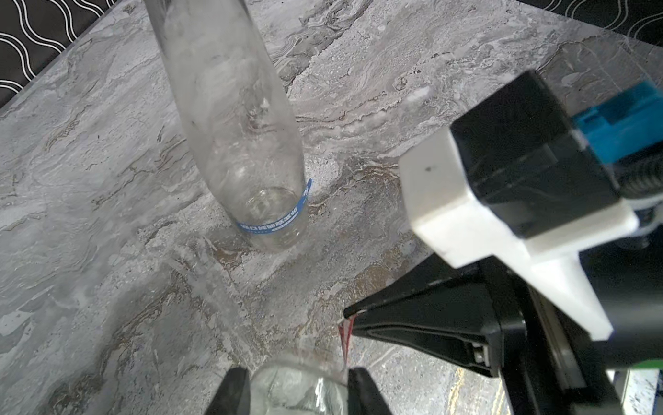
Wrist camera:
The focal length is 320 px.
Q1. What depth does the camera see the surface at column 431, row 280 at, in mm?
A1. Close to 160 millimeters.

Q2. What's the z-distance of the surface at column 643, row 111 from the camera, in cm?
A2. 8.0 centimeters.

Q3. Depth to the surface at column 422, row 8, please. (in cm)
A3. 46.2 centimeters or so.

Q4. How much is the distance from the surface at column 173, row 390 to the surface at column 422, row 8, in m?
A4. Estimated: 0.528 meters.

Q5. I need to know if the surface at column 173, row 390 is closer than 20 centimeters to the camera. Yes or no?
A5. no

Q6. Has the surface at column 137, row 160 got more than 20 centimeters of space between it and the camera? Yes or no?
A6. yes

